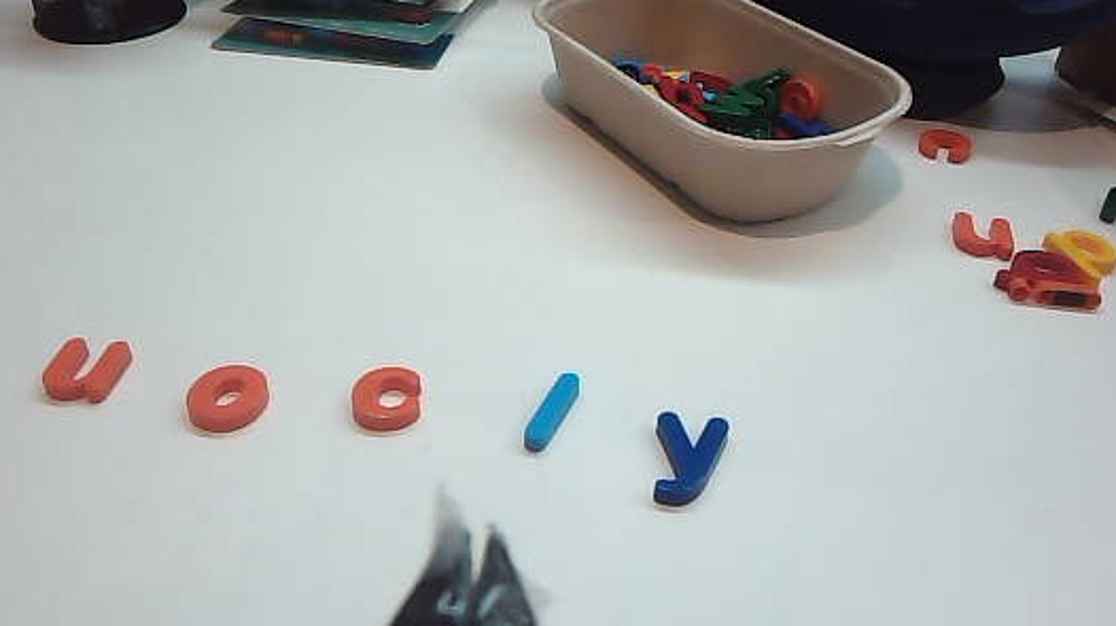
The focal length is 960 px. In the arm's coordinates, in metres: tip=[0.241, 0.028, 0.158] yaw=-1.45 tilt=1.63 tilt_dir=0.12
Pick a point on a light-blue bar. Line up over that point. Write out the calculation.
Light-blue bar: pixel (552, 410)
Going straight down, the gripper lands: below the image
Offset right in the image ≈ 0.005 m
Offset up in the image ≈ 0.169 m
Image right, in the arm's axes = (cos(yaw), sin(yaw)) = (cos(-1.45), sin(-1.45)) = (0.121, -0.993)
Image up, in the arm's axes = (-sin(yaw), cos(yaw)) = (0.993, 0.121)
Move = offset right × image right + offset up × image up = 0.005 × (0.121, -0.993) + 0.169 × (0.993, 0.121) = (0.168, 0.015) m
Target = tip + move = (0.241, 0.028) + (0.168, 0.015) = (0.409, 0.043) m
Length of the move = √(0.168² + 0.015²) = 0.169 m
Lined up to begin with (within 0.02 m)? 0.169 ≥ 0.02, so no
